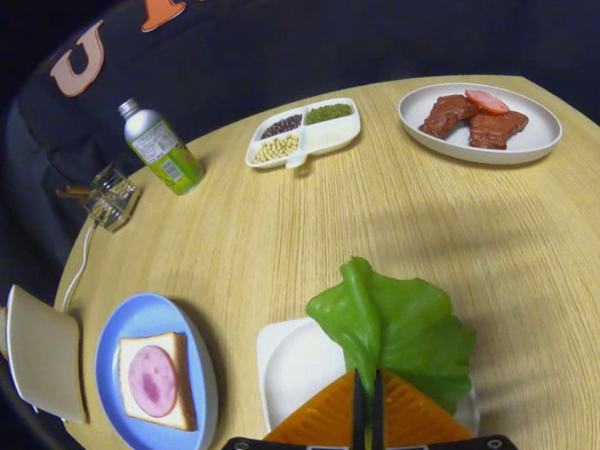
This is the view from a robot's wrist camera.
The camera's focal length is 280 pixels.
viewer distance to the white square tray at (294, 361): 7in
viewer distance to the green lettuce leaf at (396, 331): 5in
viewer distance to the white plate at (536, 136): 9in
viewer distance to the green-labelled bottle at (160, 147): 14in
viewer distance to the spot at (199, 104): 24in
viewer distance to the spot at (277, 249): 11in
